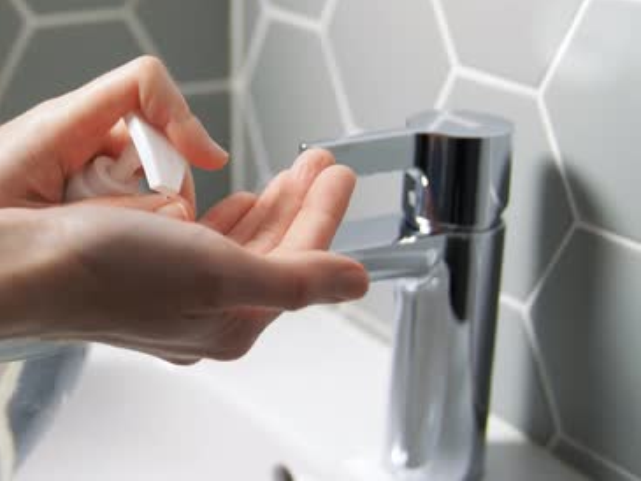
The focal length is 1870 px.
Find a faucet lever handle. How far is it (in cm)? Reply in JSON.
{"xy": [438, 164], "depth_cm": 86.2}
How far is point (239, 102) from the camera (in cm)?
116.3
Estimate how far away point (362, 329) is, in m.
1.076
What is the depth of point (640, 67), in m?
0.834
